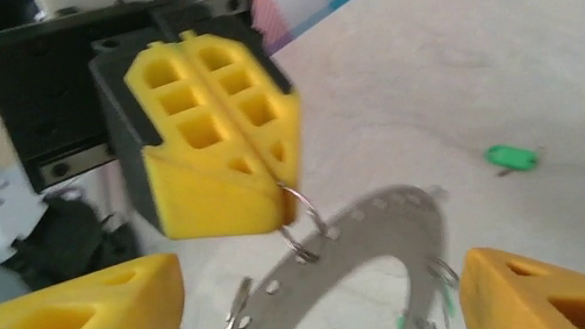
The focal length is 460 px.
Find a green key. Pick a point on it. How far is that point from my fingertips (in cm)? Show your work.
Where the fingertips would meet: pixel (320, 277), depth ≈ 9.3 cm
Green key: pixel (513, 159), depth ≈ 43.4 cm
Forward = object depth - fingertip depth = 43.4 - 9.3 = 34.1 cm
Right of the fingertips ≈ 18.9 cm
Down from the fingertips ≈ 1.7 cm
Straight-line distance = sqrt(forward^2 + right^2 + down^2) = sqrt(34.1^2 + 18.9^2 + 1.7^2) = 39.0 cm
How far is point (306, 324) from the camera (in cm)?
40.9
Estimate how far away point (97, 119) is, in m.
0.162
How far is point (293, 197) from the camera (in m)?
0.121
